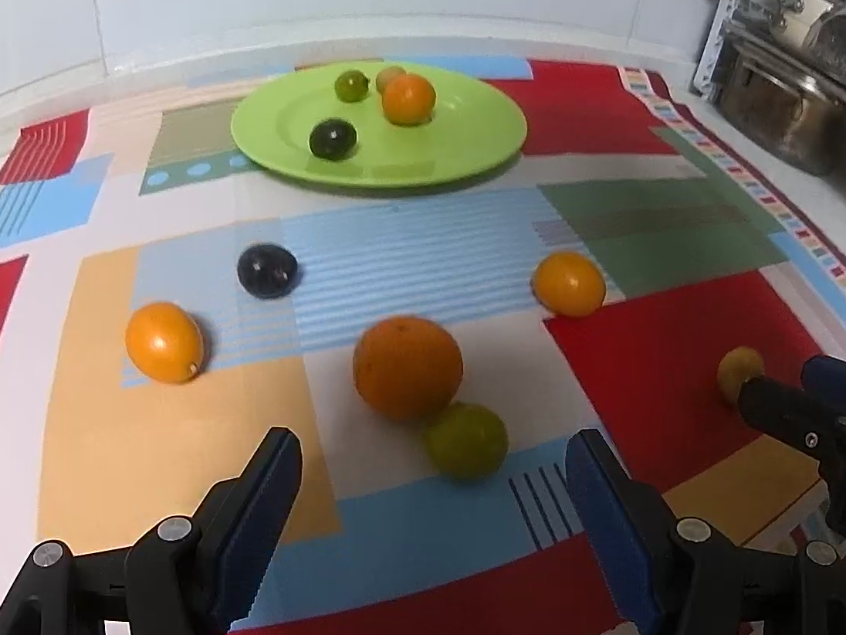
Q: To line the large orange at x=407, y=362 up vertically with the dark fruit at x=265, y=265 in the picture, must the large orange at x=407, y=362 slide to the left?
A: yes
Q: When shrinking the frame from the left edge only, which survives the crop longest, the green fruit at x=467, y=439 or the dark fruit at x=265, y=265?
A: the green fruit
